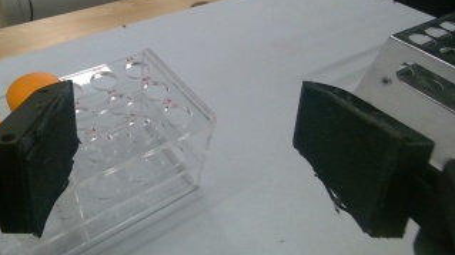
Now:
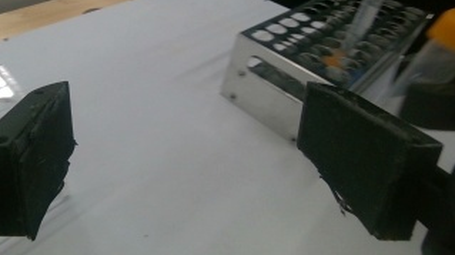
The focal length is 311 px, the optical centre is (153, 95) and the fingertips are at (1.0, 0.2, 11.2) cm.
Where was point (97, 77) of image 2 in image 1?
[215, 71]
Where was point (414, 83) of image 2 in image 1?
out of view
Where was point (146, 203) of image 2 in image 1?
[279, 204]
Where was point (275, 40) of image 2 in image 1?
[439, 46]
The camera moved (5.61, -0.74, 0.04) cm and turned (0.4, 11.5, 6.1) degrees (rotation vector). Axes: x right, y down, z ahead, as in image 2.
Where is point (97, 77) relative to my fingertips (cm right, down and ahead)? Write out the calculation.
Same point in image 1: (215, 71)
Lens distortion: small
With the camera's turn undone = (215, 71) rotated by (-0.4, -11.5, -6.1) degrees = (149, 71)
Shift in x = 149 - 97 = 52 px
Pixels from centre = 149 - 153 = -4 px
Depth = (focal length × move right - pixels from centre × move ahead) / shift = (311 × 5.61 - (-4) × 0.04) / 52 = (1744.71 - (-0.16)) / 52 = 1744.87 / 52 = 33.6 cm
Right of the camera = (x - centre x) × depth / focal length = (97 - 153) × 33.6 / 311 = -6.1 cm
Down from the camera = (y - centre y) × depth / focal length = (77 - 95) × 33.6 / 311 = -1.9 cm
Offset = (right, down, depth) - fingertips = (-6.1, -1.9, 33.6) - (1.0, 0.2, 11.2) = (-7.1, -2.1, 22.4) cm
Between the fingers? no
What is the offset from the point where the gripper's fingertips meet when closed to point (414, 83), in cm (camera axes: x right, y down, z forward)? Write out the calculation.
Same point in image 1: out of view, so can't triangulate
Estimated depth ≈ 14.0 cm
Right of the camera ≈ 11.9 cm
Down from the camera ≈ -0.6 cm
Offset = (right, down, depth) - fingertips = (11.9, -0.6, 14.0) - (1.0, 0.2, 11.2) = (10.9, -0.8, 2.8) cm
Between the fingers? no
